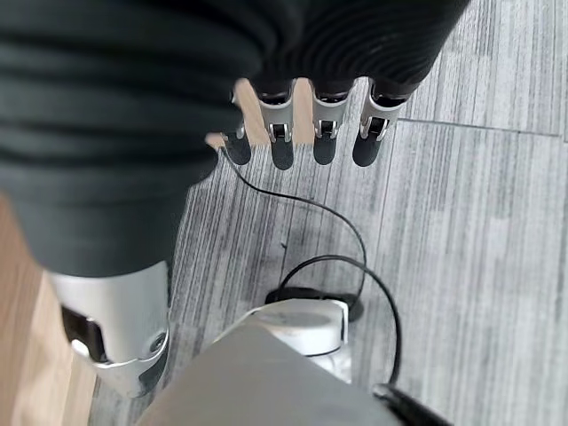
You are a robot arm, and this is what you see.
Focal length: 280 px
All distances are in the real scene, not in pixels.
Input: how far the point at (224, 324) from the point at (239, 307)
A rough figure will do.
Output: ~43 millimetres
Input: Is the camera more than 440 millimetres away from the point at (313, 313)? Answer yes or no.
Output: no
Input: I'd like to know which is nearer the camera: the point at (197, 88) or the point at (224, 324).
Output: It looks like the point at (197, 88) is nearer.
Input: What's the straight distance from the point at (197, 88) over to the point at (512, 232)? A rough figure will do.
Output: roughly 643 millimetres
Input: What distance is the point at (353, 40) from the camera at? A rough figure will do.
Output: I'd say 66 millimetres.
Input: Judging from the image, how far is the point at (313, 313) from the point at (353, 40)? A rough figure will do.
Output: The distance is about 174 millimetres.
